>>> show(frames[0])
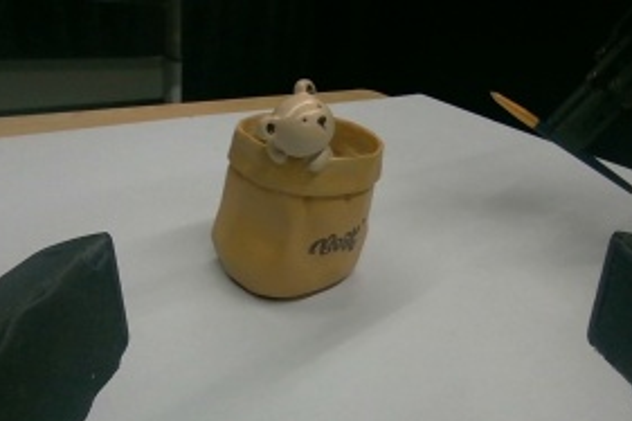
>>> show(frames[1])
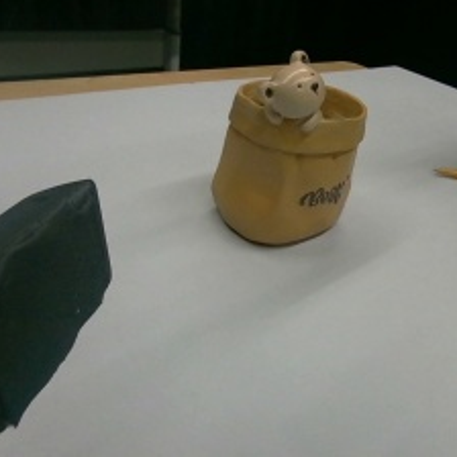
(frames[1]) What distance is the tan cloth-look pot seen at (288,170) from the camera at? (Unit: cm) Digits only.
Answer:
23.4
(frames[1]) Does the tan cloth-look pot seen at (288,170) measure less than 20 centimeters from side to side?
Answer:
Yes
